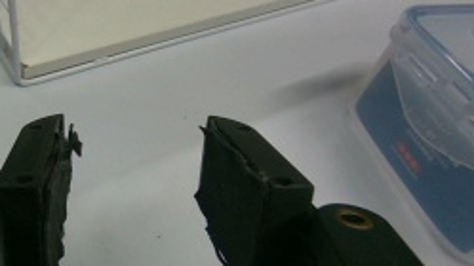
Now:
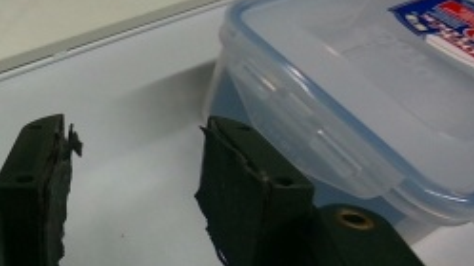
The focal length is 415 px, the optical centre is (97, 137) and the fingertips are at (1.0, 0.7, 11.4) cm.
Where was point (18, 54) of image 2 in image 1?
[62, 57]
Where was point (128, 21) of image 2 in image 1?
[166, 32]
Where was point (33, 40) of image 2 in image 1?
[76, 45]
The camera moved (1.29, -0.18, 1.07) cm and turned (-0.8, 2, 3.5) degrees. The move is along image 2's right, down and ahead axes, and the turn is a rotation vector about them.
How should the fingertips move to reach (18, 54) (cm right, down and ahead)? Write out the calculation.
Match in image 1: (62, 57)
Lens distortion: small
With the camera's turn undone = (62, 57) rotated by (0.8, -2, -3.5) degrees = (42, 53)
Disparity in x = 42 - 18 = 24 px
Pixels from centre = 42 - 97 = -55 px
Depth = (focal length * move right - pixels from centre * move ahead) / disparity = (415 * 1.29 - (-55) * 1.07) / 24 = (535.35 - (-58.85)) / 24 = 594.2 / 24 = 24.8 cm
Right of the camera = (x - centre x) * depth / focal length = (18 - 97) * 24.8 / 415 = -4.7 cm
Down from the camera = (y - centre y) * depth / focal length = (54 - 137) * 24.8 / 415 = -5.0 cm
Offset = (right, down, depth) - fingertips = (-4.7, -5.0, 24.8) - (1.0, 0.7, 11.4) = (-5.7, -5.7, 13.4) cm
Between the fingers? no
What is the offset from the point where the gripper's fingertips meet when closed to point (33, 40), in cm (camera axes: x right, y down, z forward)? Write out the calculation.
Match in image 1: (76, 45)
Lens distortion: small
With the camera's turn undone = (76, 45) rotated by (0.8, -2, -3.5) degrees = (56, 41)
Disparity in x = 56 - 33 = 23 px
Pixels from centre = 56 - 97 = -41 px
Depth = (focal length * move right - pixels from centre * move ahead) / disparity = (415 * 1.29 - (-41) * 1.07) / 23 = (535.35 - (-43.87)) / 23 = 579.22 / 23 = 25.2 cm
Right of the camera = (x - centre x) * depth / focal length = (33 - 97) * 25.2 / 415 = -3.9 cm
Down from the camera = (y - centre y) * depth / focal length = (40 - 137) * 25.2 / 415 = -5.9 cm
Offset = (right, down, depth) - fingertips = (-3.9, -5.9, 25.2) - (1.0, 0.7, 11.4) = (-4.9, -6.6, 13.8) cm
Between the fingers? no
